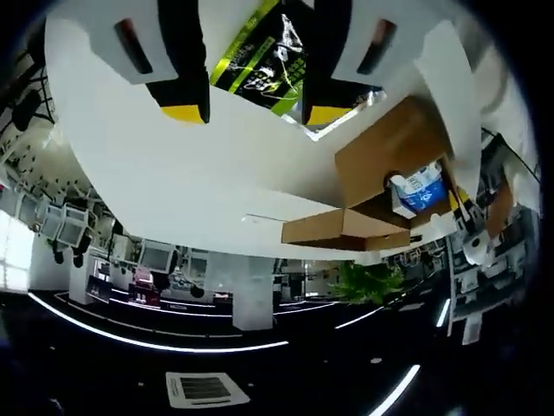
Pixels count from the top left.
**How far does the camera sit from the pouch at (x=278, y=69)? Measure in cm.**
14.0

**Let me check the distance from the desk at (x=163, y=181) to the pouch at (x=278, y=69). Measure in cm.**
30.5

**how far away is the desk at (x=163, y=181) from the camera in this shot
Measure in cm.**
33.7

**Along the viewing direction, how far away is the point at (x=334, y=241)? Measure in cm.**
41.2

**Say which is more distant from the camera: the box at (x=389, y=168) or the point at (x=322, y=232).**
point at (x=322, y=232)

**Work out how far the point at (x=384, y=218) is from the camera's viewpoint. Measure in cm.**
27.7

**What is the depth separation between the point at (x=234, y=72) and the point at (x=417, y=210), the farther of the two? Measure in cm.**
16.5

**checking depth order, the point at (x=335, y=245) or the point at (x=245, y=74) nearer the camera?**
point at (x=245, y=74)

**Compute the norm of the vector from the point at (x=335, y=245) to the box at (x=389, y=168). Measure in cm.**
28.7

